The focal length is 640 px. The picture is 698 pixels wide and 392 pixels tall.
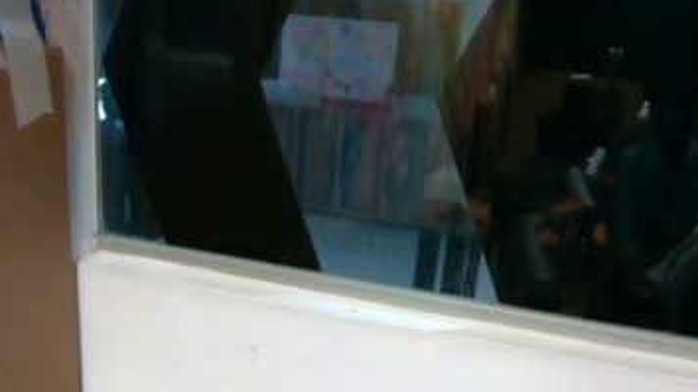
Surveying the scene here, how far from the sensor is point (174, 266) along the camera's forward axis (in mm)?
793

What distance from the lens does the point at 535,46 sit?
2.080ft

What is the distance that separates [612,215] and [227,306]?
1.457ft

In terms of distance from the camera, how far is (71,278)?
81.6 cm

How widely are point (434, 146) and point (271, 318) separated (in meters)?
0.272

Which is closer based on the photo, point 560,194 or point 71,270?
point 560,194

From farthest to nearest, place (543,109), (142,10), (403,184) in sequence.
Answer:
(142,10), (403,184), (543,109)

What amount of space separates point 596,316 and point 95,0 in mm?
668

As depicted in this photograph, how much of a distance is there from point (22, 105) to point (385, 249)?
0.420m

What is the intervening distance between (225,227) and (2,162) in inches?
9.38

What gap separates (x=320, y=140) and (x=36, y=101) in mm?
314

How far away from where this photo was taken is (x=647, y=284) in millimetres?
630

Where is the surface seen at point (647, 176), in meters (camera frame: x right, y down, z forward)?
(0.299, -0.020, 0.616)

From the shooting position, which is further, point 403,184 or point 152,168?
point 152,168

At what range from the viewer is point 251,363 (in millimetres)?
764

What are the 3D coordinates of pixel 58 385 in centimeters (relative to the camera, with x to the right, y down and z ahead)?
(-35.3, 23.3, 80.2)

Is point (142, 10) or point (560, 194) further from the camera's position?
point (142, 10)

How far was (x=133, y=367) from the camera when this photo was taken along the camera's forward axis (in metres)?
0.820

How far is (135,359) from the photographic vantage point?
0.817 m

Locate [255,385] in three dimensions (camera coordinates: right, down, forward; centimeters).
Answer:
(-11.1, 22.7, 76.7)

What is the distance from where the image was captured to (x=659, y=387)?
0.603 m

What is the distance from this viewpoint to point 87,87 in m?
0.791

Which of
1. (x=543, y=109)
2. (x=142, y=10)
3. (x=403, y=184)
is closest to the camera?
(x=543, y=109)
